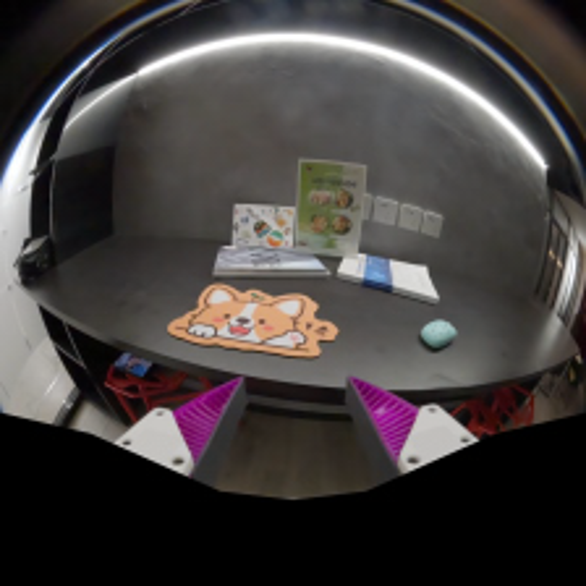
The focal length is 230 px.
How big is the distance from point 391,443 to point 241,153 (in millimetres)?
851

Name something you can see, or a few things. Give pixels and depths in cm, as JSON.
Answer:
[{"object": "orange corgi-shaped mouse mat", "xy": [255, 320], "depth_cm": 39.1}, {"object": "small pale-green rounded mouse", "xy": [438, 333], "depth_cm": 36.7}, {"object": "dark counter", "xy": [158, 275], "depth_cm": 51.2}]

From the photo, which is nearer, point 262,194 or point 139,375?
point 139,375

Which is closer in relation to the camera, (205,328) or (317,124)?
(205,328)

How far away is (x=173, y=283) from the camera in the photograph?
483 millimetres

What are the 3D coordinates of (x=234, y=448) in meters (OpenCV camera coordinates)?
(-0.329, 0.866, 1.016)

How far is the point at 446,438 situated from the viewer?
62 millimetres

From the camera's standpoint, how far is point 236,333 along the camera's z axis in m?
0.353

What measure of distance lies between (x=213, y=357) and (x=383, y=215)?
2.339 ft

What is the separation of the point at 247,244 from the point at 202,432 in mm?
721

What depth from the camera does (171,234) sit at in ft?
2.727

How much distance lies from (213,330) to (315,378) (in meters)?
0.176

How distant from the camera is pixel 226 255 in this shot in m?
0.650

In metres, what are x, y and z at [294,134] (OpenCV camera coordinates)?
(0.003, -0.535, 0.643)

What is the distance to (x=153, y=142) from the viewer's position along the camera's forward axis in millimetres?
653

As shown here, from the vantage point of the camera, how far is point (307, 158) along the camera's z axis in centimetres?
67.9

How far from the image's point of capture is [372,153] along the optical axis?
64.6cm

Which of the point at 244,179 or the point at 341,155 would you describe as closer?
the point at 341,155
